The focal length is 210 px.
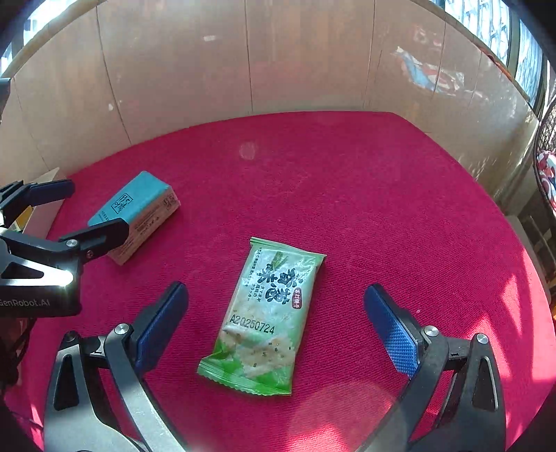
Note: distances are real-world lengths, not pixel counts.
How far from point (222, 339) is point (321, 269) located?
0.245 feet

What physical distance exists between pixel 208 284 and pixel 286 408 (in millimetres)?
90

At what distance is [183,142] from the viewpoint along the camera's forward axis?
9.68 inches

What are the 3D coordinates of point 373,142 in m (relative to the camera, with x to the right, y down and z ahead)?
(0.121, -0.104, 0.229)

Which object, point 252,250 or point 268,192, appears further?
point 268,192

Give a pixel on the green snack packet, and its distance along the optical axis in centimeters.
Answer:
(264, 320), 10.6 centimeters

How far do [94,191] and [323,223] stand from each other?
10.81 inches

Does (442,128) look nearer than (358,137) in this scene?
No

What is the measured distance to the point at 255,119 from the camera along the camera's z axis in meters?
0.272

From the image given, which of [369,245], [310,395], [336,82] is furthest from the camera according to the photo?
[336,82]

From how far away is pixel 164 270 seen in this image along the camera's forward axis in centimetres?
13.6

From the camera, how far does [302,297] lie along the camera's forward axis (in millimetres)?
112

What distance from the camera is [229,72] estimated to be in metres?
0.230

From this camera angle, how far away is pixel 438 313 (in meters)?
0.106

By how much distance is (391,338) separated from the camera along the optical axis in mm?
76

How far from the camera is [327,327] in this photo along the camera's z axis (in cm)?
11.2

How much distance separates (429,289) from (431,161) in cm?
17.9

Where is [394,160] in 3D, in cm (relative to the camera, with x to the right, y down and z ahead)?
(13.5, -7.5, 20.7)
